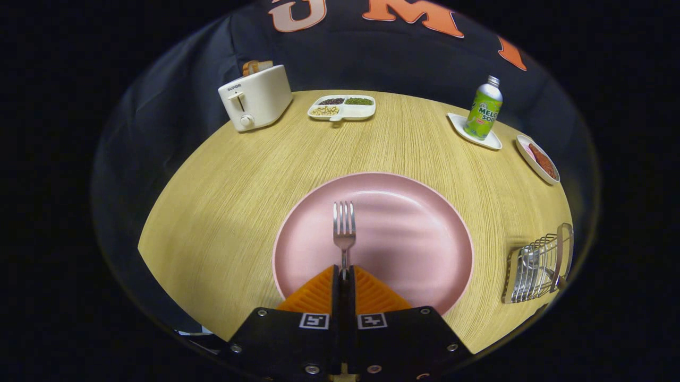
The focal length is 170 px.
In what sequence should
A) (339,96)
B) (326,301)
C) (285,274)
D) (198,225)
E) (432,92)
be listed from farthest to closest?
(432,92) → (339,96) → (198,225) → (285,274) → (326,301)

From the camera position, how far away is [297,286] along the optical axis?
5.56 inches

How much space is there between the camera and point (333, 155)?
271 mm

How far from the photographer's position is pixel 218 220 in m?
0.20

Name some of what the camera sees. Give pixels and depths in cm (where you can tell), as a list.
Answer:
- pink plate [425, 233]: 17.5 cm
- table [223, 212]: 20.9 cm
- fork [344, 228]: 18.0 cm
- holder [538, 263]

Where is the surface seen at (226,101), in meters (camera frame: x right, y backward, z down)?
(-0.255, -0.251, -0.242)

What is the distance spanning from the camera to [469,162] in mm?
248

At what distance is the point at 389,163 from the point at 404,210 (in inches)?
3.88

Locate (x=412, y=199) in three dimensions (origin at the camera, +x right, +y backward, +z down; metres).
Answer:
(0.082, -0.198, 0.001)

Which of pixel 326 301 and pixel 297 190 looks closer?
pixel 326 301

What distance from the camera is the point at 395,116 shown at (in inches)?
13.82

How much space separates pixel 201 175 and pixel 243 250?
23.3 centimetres

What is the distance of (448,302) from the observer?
0.11 m

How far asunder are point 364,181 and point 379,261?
105mm

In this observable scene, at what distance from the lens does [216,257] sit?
167mm

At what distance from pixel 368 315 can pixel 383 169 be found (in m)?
0.22

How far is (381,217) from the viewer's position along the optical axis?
192mm

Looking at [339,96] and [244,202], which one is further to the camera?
[339,96]
